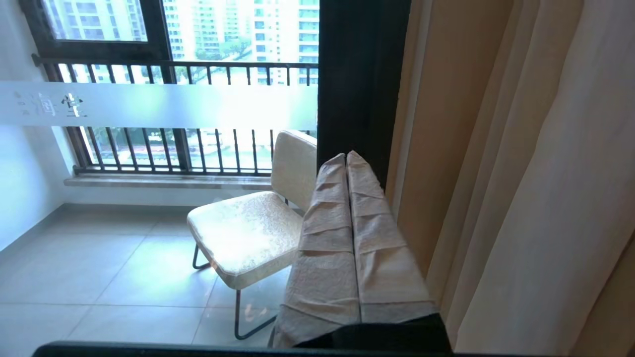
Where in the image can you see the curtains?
[506,163]

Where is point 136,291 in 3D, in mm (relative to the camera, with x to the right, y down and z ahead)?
(-950, 545, 1616)

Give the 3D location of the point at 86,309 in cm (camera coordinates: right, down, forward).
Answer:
(-114.3, 60.0, 152.4)

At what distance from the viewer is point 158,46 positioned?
1806mm

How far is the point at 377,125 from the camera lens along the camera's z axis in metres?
0.477

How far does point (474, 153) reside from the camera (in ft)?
1.250

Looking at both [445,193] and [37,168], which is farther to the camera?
[37,168]

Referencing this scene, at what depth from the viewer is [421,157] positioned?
407 mm

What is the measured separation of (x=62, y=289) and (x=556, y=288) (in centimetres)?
210.3

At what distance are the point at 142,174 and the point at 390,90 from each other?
84.61 inches

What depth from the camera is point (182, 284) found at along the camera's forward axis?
1647 millimetres

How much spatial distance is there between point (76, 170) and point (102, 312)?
1.123 m

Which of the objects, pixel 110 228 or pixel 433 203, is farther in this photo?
pixel 110 228

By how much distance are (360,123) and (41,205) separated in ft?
7.799

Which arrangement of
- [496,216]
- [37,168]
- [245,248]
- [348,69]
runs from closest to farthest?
[496,216], [348,69], [245,248], [37,168]

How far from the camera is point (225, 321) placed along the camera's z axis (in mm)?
1463

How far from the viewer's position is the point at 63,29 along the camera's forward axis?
5.901ft

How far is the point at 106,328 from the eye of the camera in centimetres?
143.8
